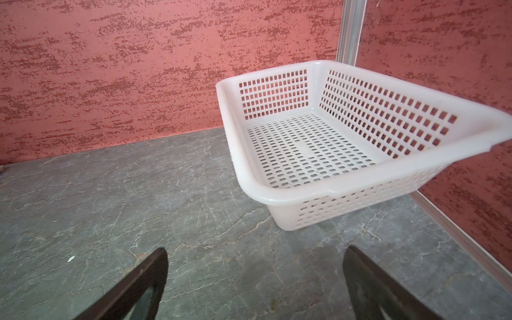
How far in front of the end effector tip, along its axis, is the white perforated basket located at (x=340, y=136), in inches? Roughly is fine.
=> 11 in
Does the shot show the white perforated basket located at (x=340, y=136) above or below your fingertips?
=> above
